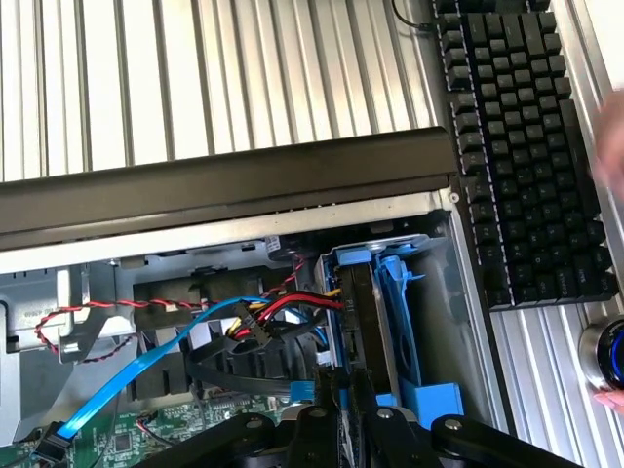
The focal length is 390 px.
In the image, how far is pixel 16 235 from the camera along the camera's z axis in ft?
0.59

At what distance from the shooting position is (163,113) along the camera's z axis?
0.38 meters

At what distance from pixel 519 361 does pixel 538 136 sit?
208 millimetres

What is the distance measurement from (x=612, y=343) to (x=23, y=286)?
0.46 meters

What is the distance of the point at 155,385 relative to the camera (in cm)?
24.0

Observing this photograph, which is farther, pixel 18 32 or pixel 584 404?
pixel 18 32

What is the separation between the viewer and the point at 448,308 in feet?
0.73

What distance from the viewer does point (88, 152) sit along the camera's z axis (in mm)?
368

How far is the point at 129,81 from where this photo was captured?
1.258 feet

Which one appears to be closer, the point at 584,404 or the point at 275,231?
the point at 275,231

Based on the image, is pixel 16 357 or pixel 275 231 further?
pixel 16 357

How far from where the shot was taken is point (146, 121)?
14.82 inches

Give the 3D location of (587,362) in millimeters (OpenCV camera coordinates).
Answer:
(250, 112, 343)

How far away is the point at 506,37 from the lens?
0.37 m

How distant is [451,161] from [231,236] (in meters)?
0.12

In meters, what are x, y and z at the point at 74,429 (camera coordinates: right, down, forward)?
(-0.122, 0.099, 0.196)

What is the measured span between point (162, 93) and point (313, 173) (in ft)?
0.88

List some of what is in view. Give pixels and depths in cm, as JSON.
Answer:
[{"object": "black keyboard", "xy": [526, 146], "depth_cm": 35.6}]
